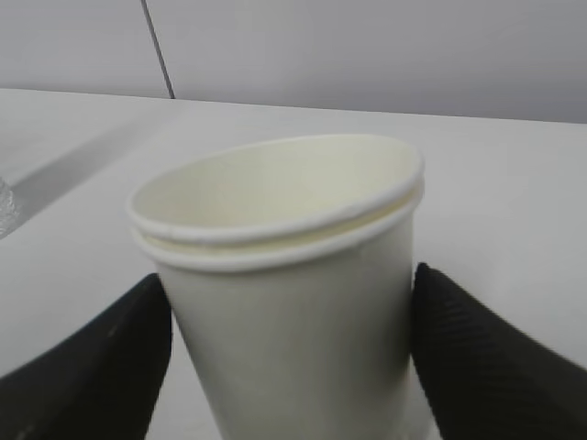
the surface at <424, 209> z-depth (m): 0.244
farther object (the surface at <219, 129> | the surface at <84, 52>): surface at <84, 52>
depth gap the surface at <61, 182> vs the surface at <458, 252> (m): 0.146
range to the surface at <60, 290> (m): 0.242
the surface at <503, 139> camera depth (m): 0.290
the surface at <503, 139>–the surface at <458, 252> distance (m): 0.116
